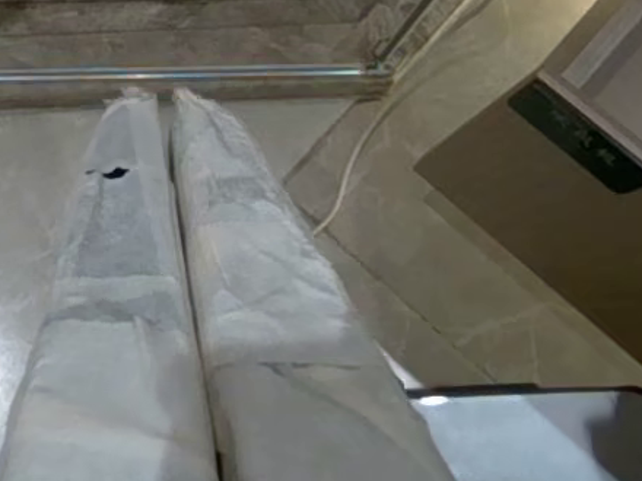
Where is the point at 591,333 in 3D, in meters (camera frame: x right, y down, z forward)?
(0.276, 0.097, 1.129)

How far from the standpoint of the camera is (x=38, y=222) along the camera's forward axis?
1003mm

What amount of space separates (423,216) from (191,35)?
12.81 inches

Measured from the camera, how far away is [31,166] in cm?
101.5

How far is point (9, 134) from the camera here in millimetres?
1016

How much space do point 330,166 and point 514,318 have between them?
0.252 m

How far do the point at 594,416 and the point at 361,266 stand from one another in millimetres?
304

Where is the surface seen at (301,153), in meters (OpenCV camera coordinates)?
(-0.025, -0.096, 1.088)

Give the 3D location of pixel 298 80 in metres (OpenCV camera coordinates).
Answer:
(-0.027, -0.175, 1.066)

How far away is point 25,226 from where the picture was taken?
1002 mm

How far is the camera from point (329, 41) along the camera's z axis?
3.553 feet

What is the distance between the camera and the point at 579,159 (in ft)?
2.299

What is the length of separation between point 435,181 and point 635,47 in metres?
0.205

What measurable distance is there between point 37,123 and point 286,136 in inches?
11.02

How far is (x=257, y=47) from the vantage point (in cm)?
106.6

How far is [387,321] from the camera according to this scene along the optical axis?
107.3cm

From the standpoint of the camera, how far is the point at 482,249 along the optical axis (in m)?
1.118
